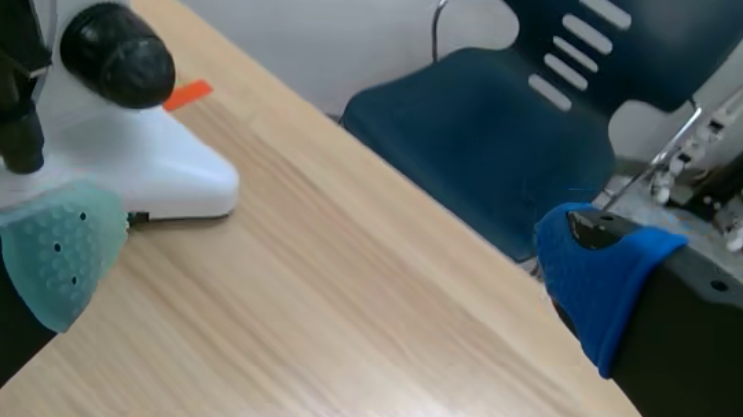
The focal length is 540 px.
Input: To grasp the knob at column 110, row 50, what opening width is needed in mm?
Output: 69 millimeters
